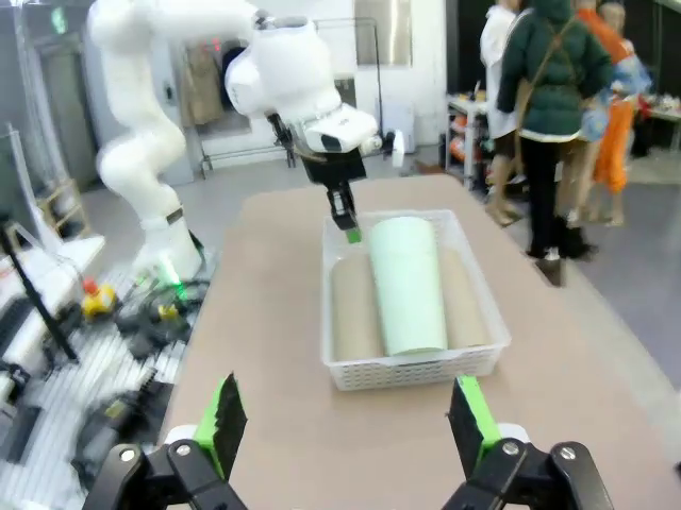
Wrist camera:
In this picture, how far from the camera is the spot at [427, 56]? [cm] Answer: The depth of the spot at [427, 56] is 350.2 cm.
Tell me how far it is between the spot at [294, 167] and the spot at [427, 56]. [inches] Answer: Straight-line distance, the spot at [294, 167] to the spot at [427, 56]: 71.5 in.
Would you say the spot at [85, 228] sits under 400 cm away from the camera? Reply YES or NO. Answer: YES
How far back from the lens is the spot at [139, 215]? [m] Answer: In this image, the depth of the spot at [139, 215] is roughly 0.821 m.
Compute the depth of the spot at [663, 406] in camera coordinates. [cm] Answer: The camera sees the spot at [663, 406] at a depth of 110.7 cm.
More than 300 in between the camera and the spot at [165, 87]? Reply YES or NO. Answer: NO
